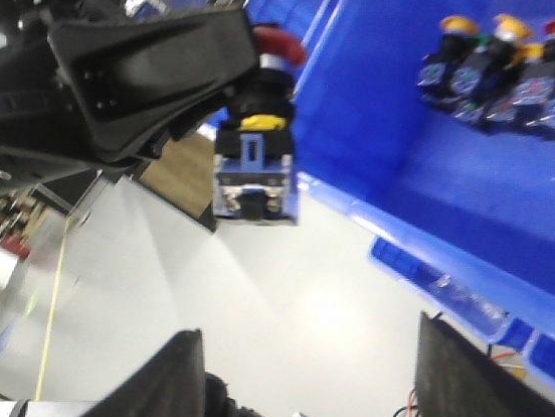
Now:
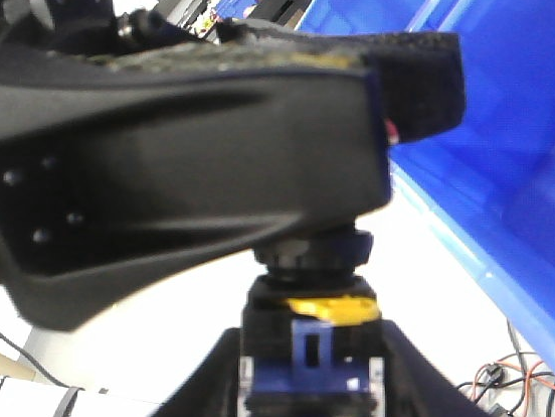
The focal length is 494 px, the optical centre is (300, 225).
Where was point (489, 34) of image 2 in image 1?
[342, 70]
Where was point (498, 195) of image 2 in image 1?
[374, 194]
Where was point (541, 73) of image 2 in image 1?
[386, 96]
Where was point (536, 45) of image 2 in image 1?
[378, 76]
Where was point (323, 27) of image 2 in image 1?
hidden
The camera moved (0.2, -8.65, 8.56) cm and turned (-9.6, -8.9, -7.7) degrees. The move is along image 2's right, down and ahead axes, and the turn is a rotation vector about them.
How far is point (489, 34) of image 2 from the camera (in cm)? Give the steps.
In image 1: (342, 70)
Lens distortion: small
Without the rotation = (342, 70) rotated by (9.6, 8.9, 7.7) degrees = (456, -20)
Parallax in y = -20 - 34 = -54 px
Pixels from centre = -20 - 225 = -245 px
Depth = (focal length * move down - pixels from centre * move ahead) / parallax = (494 * (-8.65) - (-245) * 8.56) / (-54) = (-4273.1 - (-2097.2)) / (-54) = -2175.9 / (-54) = 40.3 cm
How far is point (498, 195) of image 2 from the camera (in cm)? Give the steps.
In image 1: (374, 194)
Lens distortion: small
Without the rotation = (374, 194) rotated by (9.6, 8.9, 7.7) degrees = (467, 123)
Parallax in y = 123 - 195 = -72 px
Pixels from centre = 123 - 225 = -102 px
Depth = (focal length * move down - pixels from centre * move ahead) / parallax = (494 * (-8.65) - (-102) * 8.56) / (-72) = (-4273.1 - (-873.12)) / (-72) = -3399.98 / (-72) = 47.2 cm
